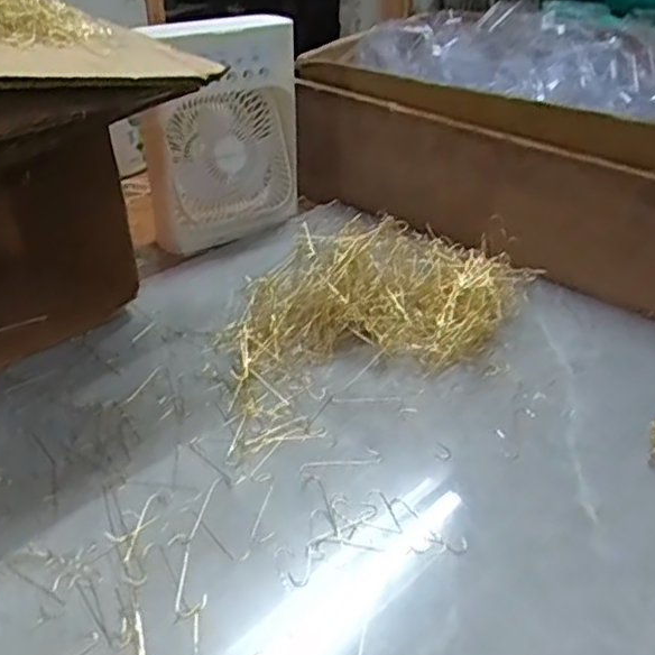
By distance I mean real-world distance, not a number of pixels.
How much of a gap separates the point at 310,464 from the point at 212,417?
0.325 feet

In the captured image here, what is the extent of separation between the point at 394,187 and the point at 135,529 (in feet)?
1.963

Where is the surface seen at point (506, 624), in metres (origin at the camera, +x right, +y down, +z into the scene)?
(0.109, 0.181, 0.429)

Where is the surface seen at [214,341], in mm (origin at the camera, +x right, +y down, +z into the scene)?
(-110, 14, 688)

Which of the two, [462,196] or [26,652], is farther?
[462,196]

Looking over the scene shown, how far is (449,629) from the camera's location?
0.424m

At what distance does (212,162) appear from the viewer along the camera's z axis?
885mm

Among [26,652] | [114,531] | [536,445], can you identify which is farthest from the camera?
[536,445]

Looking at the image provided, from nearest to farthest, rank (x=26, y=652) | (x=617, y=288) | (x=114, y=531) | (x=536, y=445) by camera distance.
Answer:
(x=26, y=652), (x=114, y=531), (x=536, y=445), (x=617, y=288)

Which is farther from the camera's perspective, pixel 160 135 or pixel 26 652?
pixel 160 135

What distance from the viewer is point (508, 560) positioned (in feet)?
1.556

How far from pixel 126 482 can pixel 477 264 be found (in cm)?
40.9

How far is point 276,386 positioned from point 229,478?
0.115 meters

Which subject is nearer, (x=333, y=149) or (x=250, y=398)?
(x=250, y=398)

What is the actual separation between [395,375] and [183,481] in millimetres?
218

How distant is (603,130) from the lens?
75.4 cm

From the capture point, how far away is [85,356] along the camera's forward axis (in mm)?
657

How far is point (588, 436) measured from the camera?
57.8cm

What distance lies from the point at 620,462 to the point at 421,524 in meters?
0.181

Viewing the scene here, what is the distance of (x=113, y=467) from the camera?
543 mm

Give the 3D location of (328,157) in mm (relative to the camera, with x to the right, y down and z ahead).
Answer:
(1, -241, 998)

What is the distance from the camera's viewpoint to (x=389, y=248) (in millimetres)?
724

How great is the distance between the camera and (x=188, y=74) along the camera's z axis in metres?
0.547
